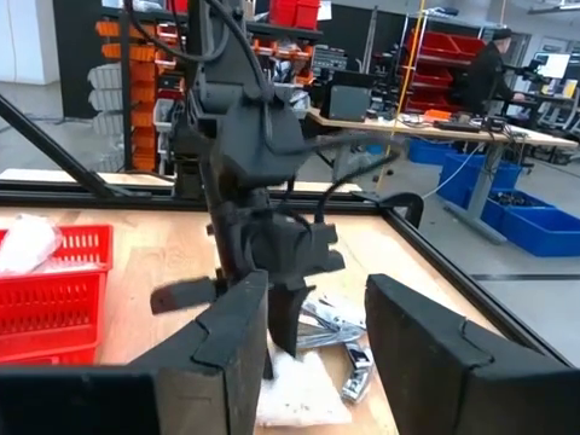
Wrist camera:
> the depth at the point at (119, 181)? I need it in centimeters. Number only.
73
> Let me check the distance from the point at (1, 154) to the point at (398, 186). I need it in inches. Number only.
125
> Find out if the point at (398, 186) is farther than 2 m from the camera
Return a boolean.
True
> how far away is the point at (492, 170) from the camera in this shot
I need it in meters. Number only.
2.80
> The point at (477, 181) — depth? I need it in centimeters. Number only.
290
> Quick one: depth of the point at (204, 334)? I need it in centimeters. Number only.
7
